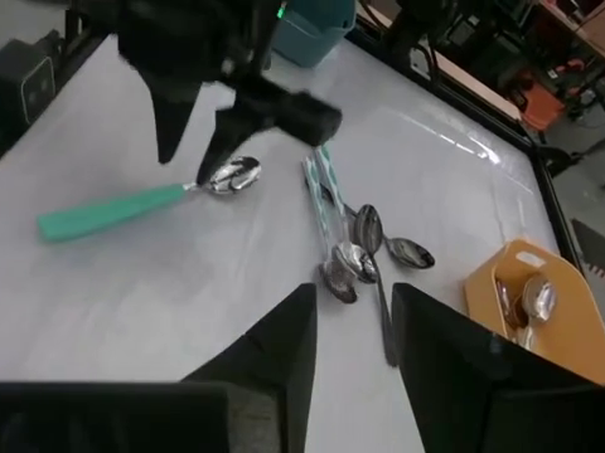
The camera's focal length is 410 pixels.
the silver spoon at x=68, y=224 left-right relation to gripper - left
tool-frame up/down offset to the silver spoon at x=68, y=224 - 4.1cm down
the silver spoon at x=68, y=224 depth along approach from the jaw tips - 17.0cm
